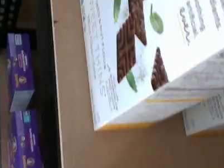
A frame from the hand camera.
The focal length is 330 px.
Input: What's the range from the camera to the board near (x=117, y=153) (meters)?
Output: 0.290 meters
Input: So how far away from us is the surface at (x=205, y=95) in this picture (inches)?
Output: 8.4 inches
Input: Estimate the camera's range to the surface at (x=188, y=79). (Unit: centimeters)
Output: 17.5 centimeters
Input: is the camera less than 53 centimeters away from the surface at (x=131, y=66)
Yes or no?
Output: yes
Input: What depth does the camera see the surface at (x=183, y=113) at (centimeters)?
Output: 32.8 centimeters
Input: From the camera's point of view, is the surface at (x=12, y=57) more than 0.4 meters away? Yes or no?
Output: yes
